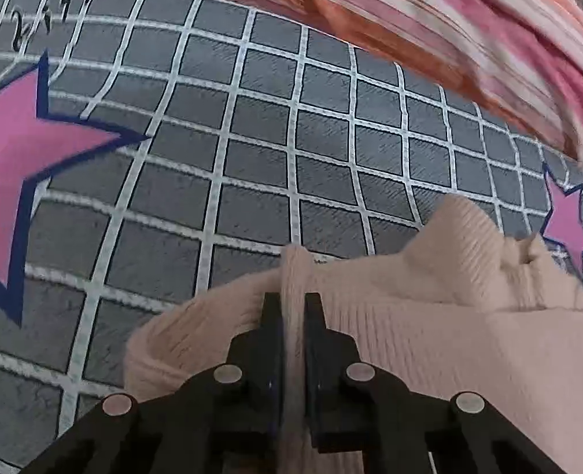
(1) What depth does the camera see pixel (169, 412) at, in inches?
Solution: 2.6
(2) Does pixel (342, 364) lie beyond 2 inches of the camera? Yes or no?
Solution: yes
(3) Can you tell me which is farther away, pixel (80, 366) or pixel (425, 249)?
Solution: pixel (425, 249)
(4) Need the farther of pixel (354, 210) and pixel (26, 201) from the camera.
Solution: pixel (354, 210)
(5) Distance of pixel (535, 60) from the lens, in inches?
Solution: 10.2
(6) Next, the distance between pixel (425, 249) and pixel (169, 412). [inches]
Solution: 6.1
